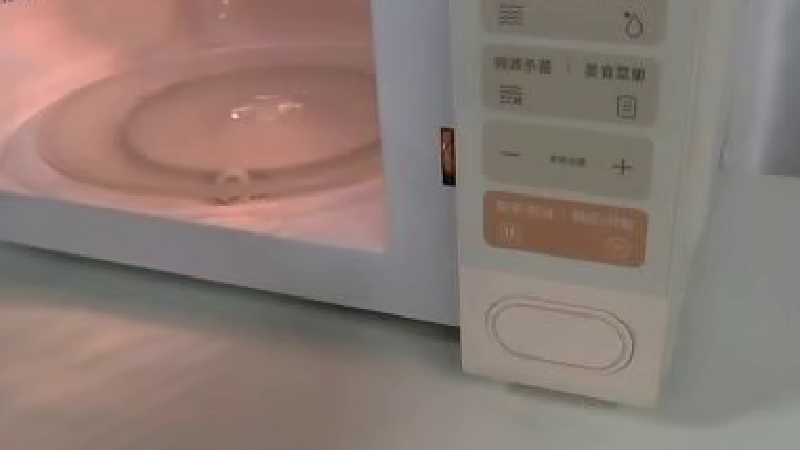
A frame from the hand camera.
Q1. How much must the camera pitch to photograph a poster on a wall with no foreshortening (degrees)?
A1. 30

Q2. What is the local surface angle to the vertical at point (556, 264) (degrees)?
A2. 0

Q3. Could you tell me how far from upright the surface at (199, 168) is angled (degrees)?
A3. 88

